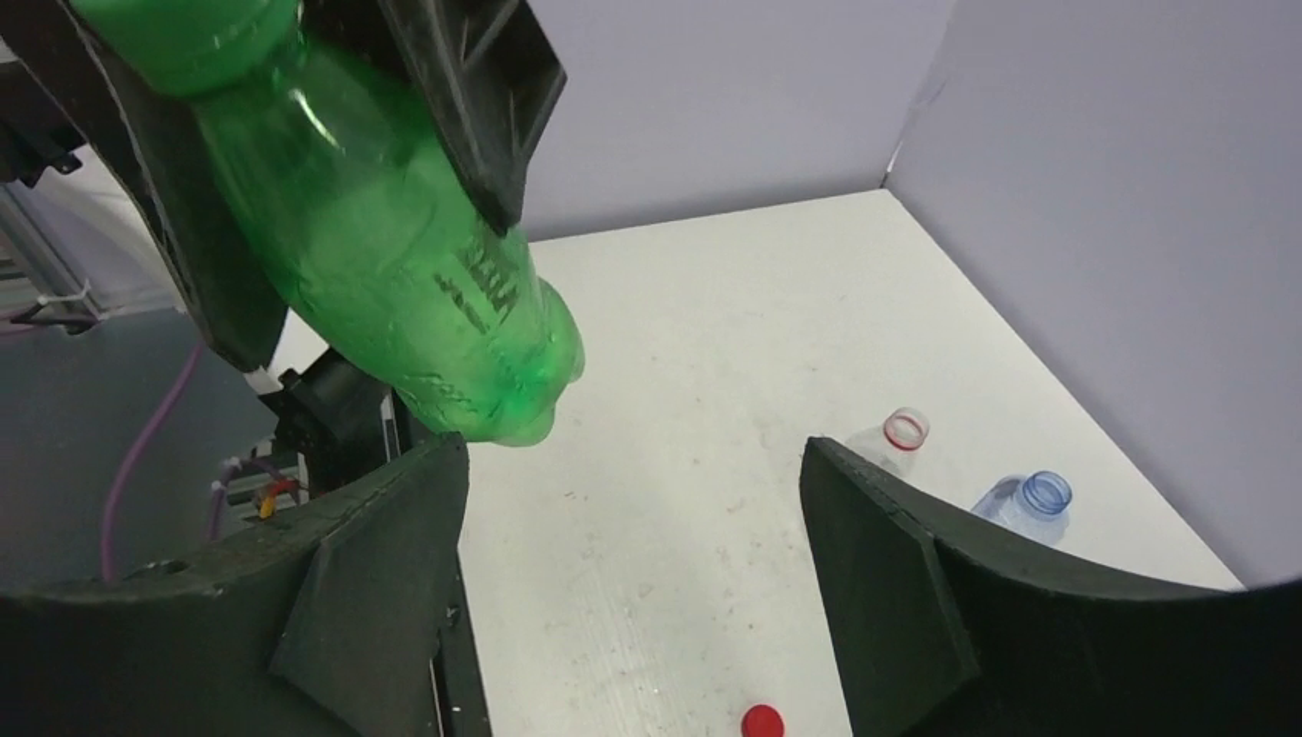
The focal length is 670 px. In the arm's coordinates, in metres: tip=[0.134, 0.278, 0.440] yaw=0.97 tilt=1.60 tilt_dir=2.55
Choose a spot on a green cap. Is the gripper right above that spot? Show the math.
Green cap: at (192, 42)
Spot straight below the gripper: below the picture
Gap right in the picture ≈ -0.077 m
Gap up in the picture ≈ 0.024 m
Picture right, in the arm's axes = (cos(yaw), sin(yaw)) = (cos(0.97), sin(0.97)) = (0.565, 0.825)
Picture up, in the arm's axes = (-sin(yaw), cos(yaw)) = (-0.825, 0.565)
Move = gap right × picture right + gap up × picture up = -0.077 × (0.565, 0.825) + 0.024 × (-0.825, 0.565) = (-0.063, -0.050) m
New position = tip + move = (0.134, 0.278) + (-0.063, -0.050) = (0.071, 0.228) m
Length of the move = √((-0.063)² + (-0.050)²) = 0.080 m
Lined up (within 0.02 m)? 0.080 ≥ 0.02, so no
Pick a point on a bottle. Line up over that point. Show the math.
Bottle: at (1023, 505)
Spot straight below the gripper: below the picture
Gap right in the picture ≈ 0.301 m
Gap up in the picture ≈ 0.157 m
Picture right, in the arm's axes = (cos(yaw), sin(yaw)) = (cos(0.97), sin(0.97)) = (0.565, 0.825)
Picture up, in the arm's axes = (-sin(yaw), cos(yaw)) = (-0.825, 0.565)
Move = gap right × picture right + gap up × picture up = 0.301 × (0.565, 0.825) + 0.157 × (-0.825, 0.565) = (0.041, 0.337) m
New position = tip + move = (0.134, 0.278) + (0.041, 0.337) = (0.175, 0.615) m
Length of the move = √(0.041² + 0.337²) = 0.339 m
Already lined up (within 0.02 m)? 0.339 ≥ 0.02, so no
